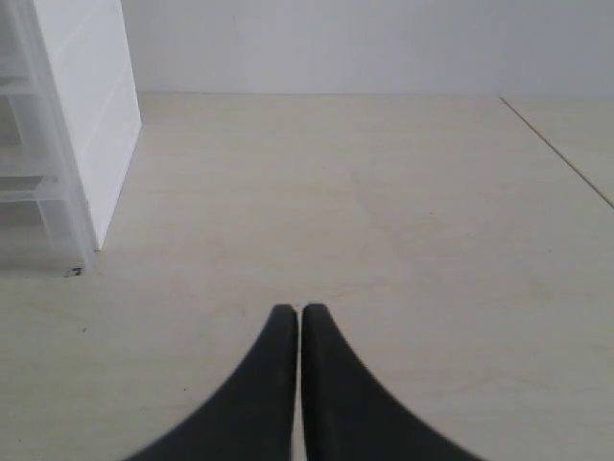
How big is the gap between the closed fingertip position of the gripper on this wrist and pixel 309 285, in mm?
241

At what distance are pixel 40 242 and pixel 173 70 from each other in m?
0.342

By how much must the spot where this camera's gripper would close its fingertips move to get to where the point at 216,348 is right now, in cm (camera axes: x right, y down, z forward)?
(-5.8, 5.8, 19.0)

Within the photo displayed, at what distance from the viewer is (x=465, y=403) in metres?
0.287

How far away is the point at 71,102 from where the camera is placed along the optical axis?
33.1 centimetres

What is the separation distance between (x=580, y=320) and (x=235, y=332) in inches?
9.86

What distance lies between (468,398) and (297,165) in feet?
0.948

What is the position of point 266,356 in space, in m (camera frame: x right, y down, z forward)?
(-0.007, 0.027, 0.089)

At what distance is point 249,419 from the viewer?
69 millimetres

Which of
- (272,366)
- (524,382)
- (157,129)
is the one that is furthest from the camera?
(157,129)

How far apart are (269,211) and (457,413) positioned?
9.01 inches

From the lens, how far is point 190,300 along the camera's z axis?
1.121ft

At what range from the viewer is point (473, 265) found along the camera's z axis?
390 mm

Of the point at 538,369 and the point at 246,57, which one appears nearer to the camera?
the point at 538,369

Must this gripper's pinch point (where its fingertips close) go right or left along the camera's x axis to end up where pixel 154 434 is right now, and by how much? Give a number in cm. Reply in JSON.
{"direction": "left", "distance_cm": 8.2}

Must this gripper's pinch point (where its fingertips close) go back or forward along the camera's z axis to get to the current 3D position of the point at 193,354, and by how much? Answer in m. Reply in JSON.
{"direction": "forward", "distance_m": 0.185}

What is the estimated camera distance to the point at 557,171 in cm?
52.5

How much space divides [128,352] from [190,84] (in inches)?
16.91

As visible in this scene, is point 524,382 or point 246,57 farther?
point 246,57

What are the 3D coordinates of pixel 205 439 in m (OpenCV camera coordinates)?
(-0.013, 0.030, 0.063)

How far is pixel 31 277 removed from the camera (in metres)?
0.351

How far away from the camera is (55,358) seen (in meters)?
0.297

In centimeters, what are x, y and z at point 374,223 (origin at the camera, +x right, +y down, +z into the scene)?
(6.3, 1.1, 42.8)

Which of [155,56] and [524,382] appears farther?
[155,56]

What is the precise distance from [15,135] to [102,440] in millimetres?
193

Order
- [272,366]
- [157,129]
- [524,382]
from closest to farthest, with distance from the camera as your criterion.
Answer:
[272,366] < [524,382] < [157,129]

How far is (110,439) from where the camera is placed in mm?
260
